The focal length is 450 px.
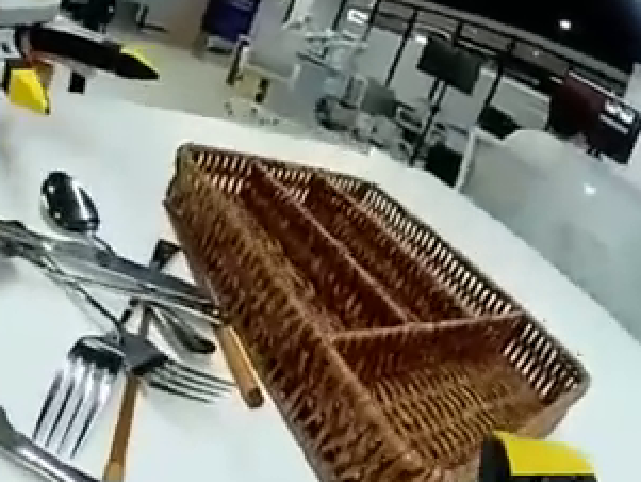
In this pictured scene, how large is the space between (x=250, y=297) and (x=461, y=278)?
0.251 meters

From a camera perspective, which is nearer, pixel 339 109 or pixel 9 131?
pixel 9 131

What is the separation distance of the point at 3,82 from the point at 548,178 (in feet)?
3.715

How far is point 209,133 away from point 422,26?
5.498 meters

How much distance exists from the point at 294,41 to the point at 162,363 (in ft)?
15.615

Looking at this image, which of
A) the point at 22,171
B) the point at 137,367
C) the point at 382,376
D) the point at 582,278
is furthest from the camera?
the point at 582,278

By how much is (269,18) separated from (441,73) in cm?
250.5

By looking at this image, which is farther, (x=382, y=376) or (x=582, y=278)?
(x=582, y=278)

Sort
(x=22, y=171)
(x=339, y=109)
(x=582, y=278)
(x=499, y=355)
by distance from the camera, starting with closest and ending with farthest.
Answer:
(x=22, y=171)
(x=499, y=355)
(x=582, y=278)
(x=339, y=109)

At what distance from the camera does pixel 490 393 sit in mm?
330

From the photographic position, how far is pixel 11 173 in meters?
0.325

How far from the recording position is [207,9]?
5.093 m

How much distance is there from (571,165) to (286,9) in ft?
16.963

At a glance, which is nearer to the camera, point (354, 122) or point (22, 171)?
point (22, 171)

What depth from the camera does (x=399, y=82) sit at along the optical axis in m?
5.425

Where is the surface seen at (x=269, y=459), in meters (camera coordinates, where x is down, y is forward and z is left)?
(0.111, 0.210, 0.022)

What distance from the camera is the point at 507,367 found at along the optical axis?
1.232 feet

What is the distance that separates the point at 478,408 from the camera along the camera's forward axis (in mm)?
305

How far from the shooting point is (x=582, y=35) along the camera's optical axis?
4.316 meters

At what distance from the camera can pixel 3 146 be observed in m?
0.358

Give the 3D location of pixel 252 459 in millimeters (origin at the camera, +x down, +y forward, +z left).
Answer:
(110, 206, 30)

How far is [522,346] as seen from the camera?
0.380 metres

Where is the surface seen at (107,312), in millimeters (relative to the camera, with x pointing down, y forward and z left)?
(41, 230, 118)
